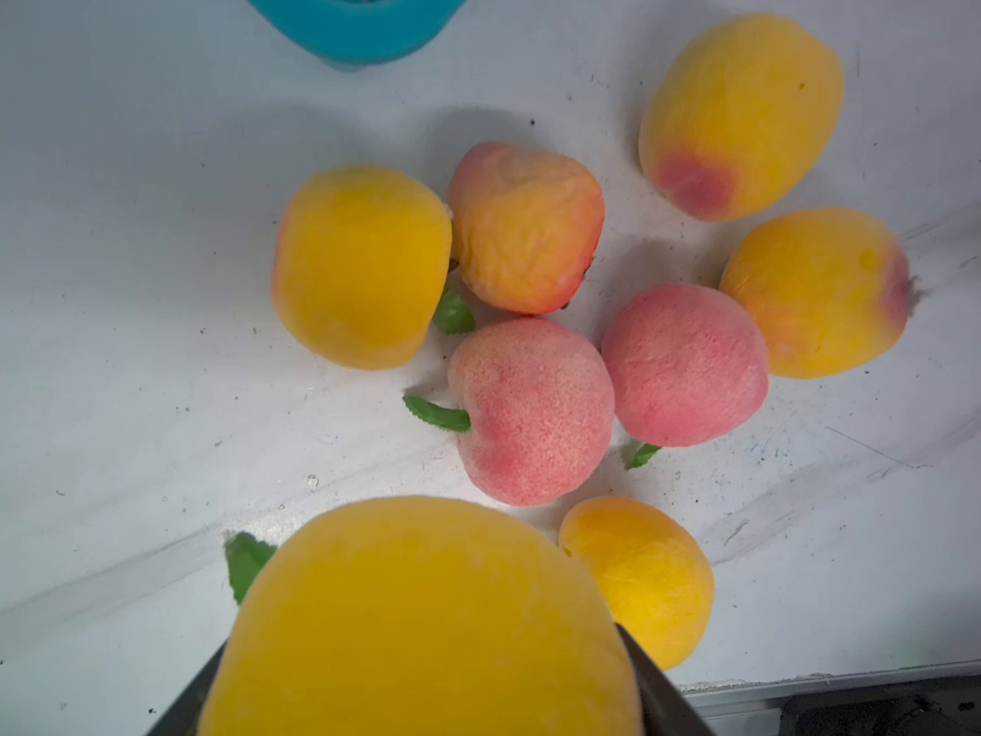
Treated as a south-up map, would the pink-orange peach at x=682, y=342 lie to the north of the yellow peach at x=741, y=117?

yes

With pixel columns counted from the left edge, is the centre column minus the pink-orange peach at x=682, y=342's column negative or positive?

negative

Treating the picture as a map oriented with north at the top, which is further south: the yellow peach at x=741, y=117 or the pink-orange peach at x=682, y=342?

the pink-orange peach

